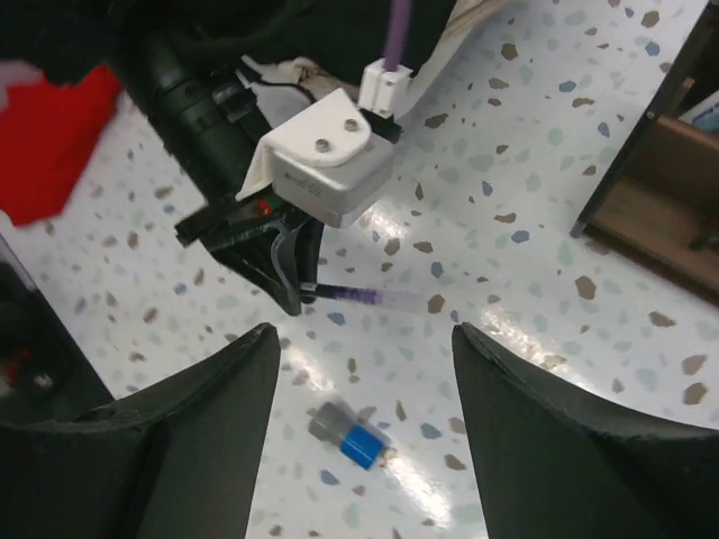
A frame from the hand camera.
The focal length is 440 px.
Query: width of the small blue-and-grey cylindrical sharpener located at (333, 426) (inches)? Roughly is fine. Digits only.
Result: 1
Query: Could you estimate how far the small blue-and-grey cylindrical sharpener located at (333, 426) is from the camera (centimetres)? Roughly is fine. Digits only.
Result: 39
